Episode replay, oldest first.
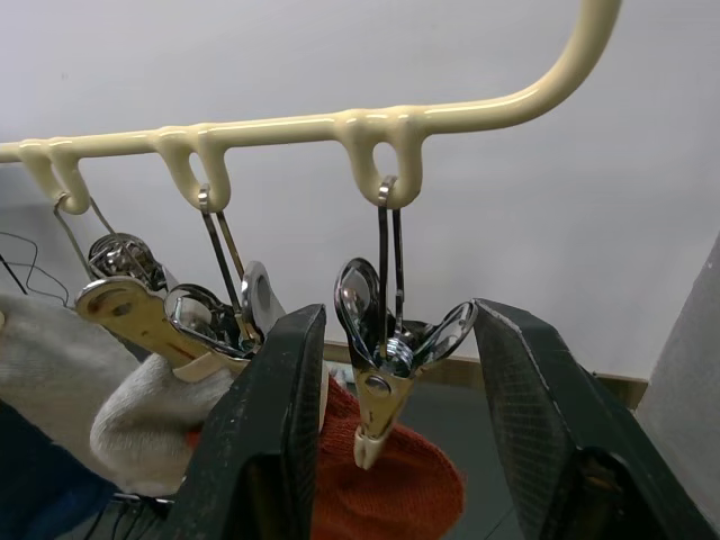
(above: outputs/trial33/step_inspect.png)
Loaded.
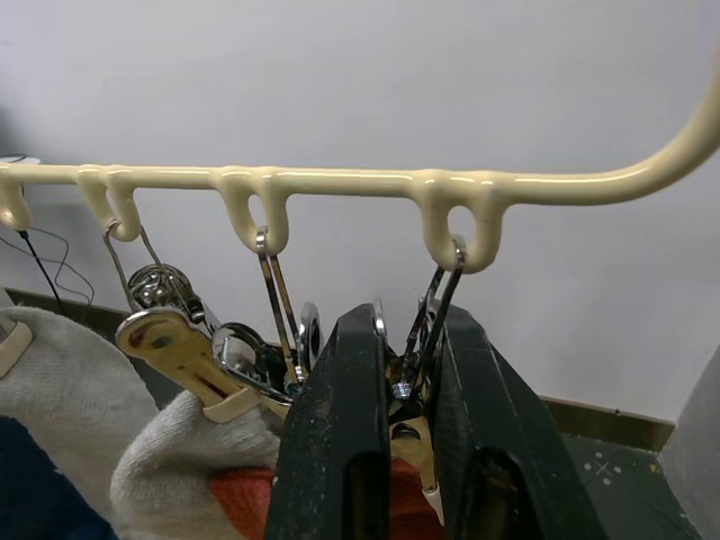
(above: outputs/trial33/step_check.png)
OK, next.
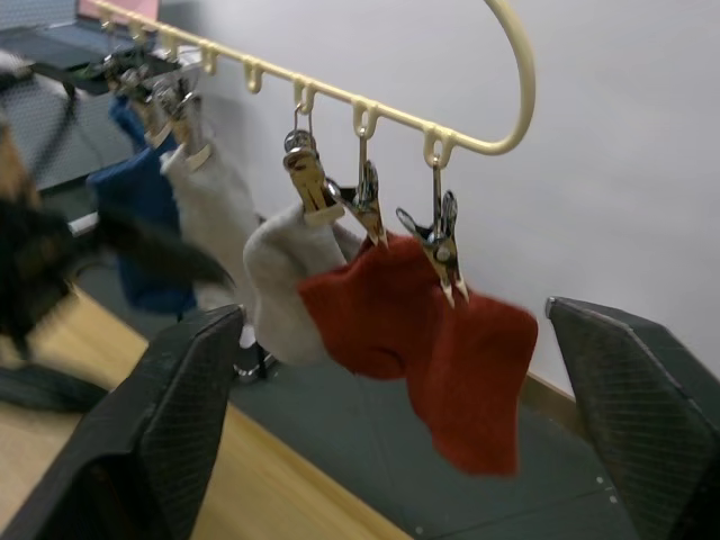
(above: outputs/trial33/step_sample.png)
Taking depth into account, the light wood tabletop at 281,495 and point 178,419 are twenty-eight centimetres apart.
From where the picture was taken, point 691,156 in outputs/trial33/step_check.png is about seven centimetres away.
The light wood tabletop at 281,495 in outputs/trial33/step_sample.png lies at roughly thirty-one centimetres from the camera.
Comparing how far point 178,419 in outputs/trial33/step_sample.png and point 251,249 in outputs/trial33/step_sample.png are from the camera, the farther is point 251,249 in outputs/trial33/step_sample.png.
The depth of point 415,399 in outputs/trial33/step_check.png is eight centimetres.
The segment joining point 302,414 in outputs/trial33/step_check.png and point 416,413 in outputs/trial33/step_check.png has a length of three centimetres.
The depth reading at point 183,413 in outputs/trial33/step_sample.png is seven centimetres.
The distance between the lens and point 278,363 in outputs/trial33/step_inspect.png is seven centimetres.
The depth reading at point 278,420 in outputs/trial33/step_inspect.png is six centimetres.
